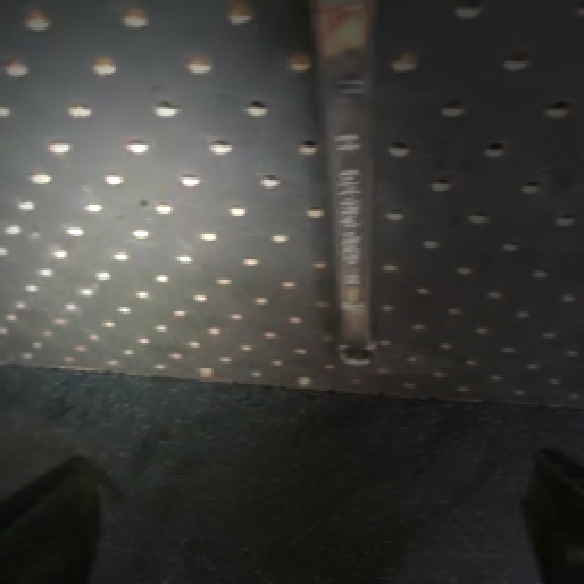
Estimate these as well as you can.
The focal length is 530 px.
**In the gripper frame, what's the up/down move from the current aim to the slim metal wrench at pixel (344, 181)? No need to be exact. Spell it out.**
up three centimetres

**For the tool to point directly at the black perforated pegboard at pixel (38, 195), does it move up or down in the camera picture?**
up

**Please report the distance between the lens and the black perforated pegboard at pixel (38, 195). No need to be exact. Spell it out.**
eighteen centimetres

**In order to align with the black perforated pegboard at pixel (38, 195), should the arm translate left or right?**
left

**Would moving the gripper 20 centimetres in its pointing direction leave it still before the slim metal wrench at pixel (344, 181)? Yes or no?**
no

